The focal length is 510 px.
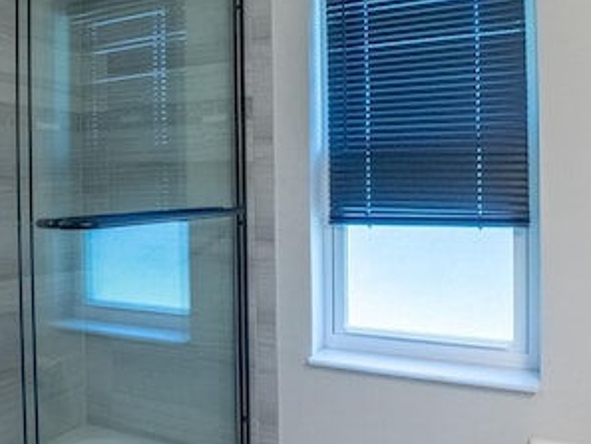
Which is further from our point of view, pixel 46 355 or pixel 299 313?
pixel 299 313

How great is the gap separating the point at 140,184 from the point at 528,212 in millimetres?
1156

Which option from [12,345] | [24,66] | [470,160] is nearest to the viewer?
[24,66]

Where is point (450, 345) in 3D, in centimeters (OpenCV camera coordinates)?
(47, 37, 159)

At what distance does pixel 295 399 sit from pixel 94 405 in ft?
2.08

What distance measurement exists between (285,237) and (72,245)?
65 centimetres

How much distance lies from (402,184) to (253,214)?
0.51 metres

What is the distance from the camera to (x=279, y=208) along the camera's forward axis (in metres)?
1.71

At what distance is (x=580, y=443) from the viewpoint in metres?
1.39

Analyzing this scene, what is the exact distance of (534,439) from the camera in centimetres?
144

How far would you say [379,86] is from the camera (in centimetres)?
159

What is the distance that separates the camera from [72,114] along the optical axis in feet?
4.71

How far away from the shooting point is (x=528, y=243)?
148 cm

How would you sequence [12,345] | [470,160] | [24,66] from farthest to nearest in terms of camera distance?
[12,345], [470,160], [24,66]

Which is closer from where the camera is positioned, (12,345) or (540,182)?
(540,182)

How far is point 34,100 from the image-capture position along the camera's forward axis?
1.31 meters

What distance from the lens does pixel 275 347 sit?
174 cm

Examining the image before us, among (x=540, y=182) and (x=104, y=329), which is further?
(x=104, y=329)

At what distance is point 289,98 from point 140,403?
44.8 inches

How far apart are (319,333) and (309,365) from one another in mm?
106

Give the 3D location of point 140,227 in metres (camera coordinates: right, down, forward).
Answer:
(-0.48, 0.01, 1.59)

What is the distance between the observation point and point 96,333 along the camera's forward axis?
1.62 meters

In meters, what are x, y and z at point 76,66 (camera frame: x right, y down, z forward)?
(-0.62, -0.45, 1.44)
